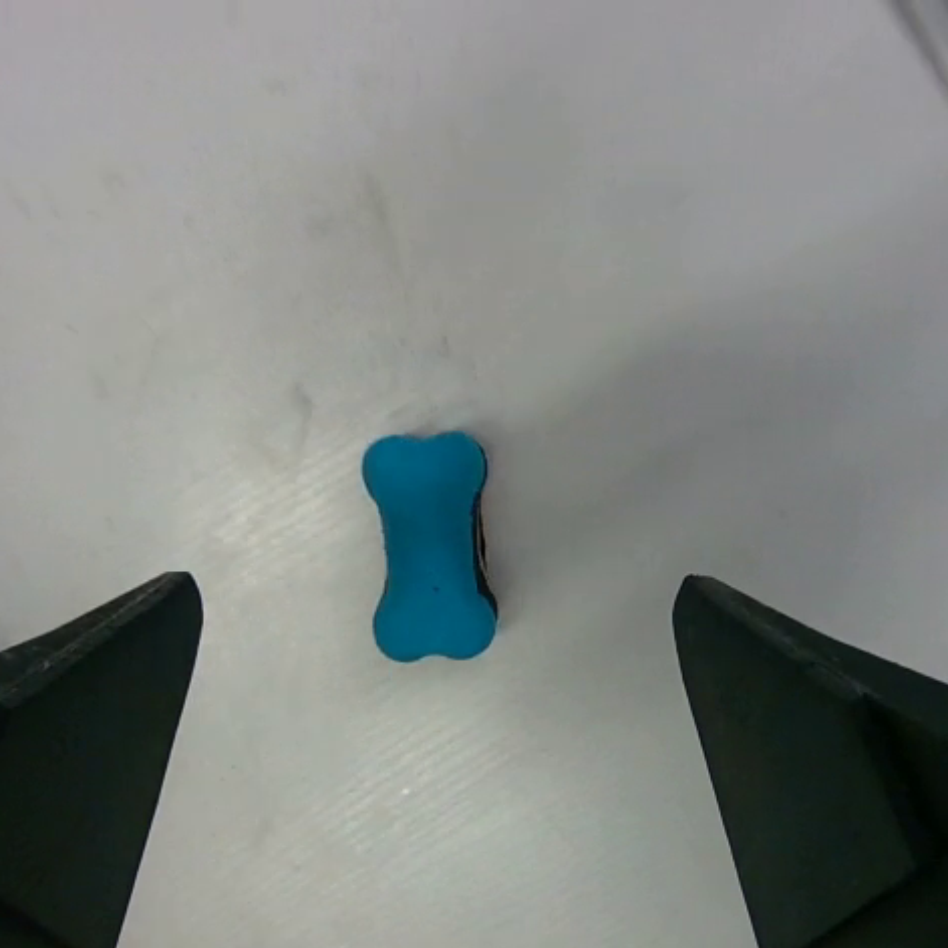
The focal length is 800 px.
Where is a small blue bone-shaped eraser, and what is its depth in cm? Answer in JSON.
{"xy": [425, 482], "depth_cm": 23.8}
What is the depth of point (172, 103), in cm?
25.9
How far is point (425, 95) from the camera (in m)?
0.253
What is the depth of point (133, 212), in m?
0.262
